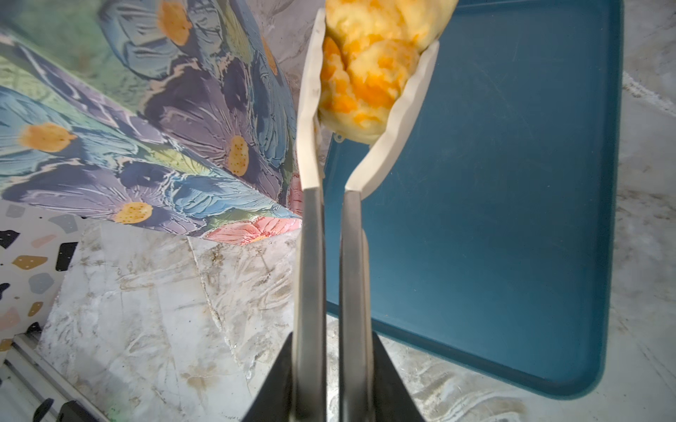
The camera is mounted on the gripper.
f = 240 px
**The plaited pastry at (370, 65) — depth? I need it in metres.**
0.100 metres.

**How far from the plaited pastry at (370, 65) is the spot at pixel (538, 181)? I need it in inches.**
8.8 inches.

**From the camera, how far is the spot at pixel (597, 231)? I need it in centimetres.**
20.6 centimetres.

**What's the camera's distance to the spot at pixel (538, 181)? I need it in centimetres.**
22.7 centimetres.

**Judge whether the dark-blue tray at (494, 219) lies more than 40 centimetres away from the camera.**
No.

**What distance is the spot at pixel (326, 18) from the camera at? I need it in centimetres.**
10.7 centimetres.

